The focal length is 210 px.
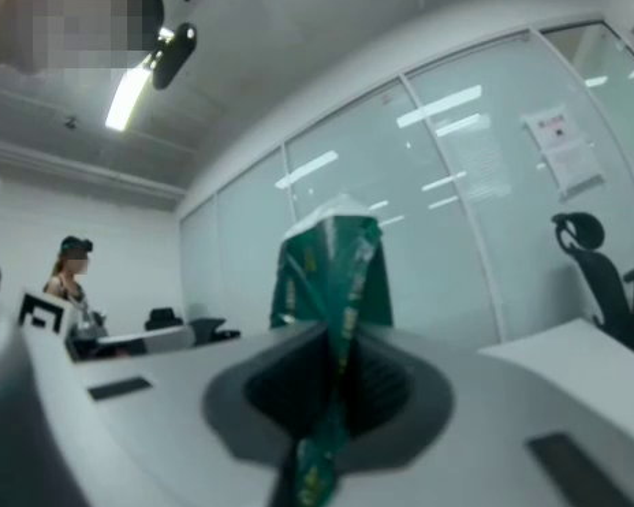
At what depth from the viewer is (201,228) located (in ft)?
7.77

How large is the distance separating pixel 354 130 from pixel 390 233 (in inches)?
29.55

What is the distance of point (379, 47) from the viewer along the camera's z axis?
1.08 meters

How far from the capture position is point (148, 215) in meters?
2.57

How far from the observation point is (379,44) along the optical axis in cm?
107.6

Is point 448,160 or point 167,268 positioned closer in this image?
point 448,160

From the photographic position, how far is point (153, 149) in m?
2.39

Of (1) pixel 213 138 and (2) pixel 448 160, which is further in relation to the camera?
(1) pixel 213 138

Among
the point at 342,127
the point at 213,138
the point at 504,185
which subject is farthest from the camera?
the point at 213,138

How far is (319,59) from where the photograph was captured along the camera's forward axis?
4.606 ft

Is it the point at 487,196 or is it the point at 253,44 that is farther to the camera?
the point at 253,44

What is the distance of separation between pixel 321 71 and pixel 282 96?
1.555ft

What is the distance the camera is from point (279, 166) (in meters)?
1.62

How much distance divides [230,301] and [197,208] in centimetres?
136.6

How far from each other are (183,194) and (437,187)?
10.487ft

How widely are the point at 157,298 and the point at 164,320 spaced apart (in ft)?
1.01

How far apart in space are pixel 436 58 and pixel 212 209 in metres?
2.55

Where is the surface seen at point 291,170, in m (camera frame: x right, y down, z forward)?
(-0.209, -0.657, 1.537)

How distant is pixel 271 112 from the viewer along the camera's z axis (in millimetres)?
1728

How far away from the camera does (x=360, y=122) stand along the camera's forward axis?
119.6cm

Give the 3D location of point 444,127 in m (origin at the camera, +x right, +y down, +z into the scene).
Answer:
(0.721, -0.692, 0.891)

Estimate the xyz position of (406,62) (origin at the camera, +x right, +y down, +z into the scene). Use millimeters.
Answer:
(619, -1325, 981)

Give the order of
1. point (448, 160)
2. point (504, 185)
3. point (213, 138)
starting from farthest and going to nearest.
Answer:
point (213, 138), point (448, 160), point (504, 185)
